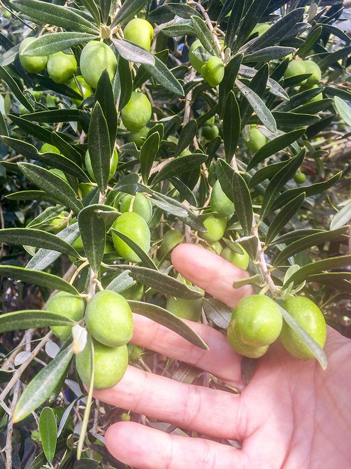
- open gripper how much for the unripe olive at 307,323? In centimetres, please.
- Probably around 1.7 centimetres.
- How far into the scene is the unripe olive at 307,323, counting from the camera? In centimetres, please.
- Maybe 19.9 centimetres.
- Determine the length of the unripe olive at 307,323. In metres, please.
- Somewhere around 0.025 metres.
